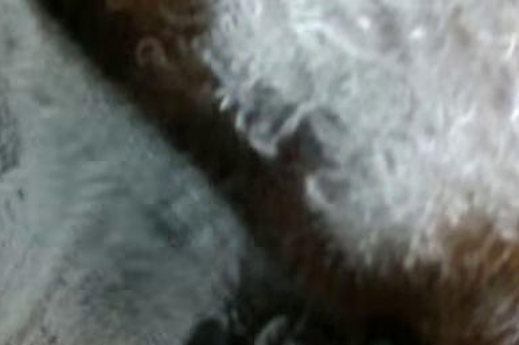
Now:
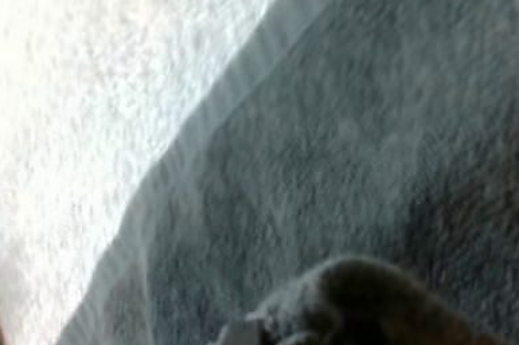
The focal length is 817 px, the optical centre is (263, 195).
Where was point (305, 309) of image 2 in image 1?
moved
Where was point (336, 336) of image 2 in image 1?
on the gripper
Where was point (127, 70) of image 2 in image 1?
out of view
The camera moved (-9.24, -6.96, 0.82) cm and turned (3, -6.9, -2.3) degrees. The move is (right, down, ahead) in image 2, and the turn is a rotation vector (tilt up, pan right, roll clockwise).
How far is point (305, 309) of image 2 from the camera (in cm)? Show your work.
In image 1: it moved, so can't triangulate
Estimated depth: about 10.8 cm
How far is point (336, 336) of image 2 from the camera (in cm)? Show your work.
In image 1: it moves with the camera, so can't triangulate
Estimated depth: about 10.6 cm
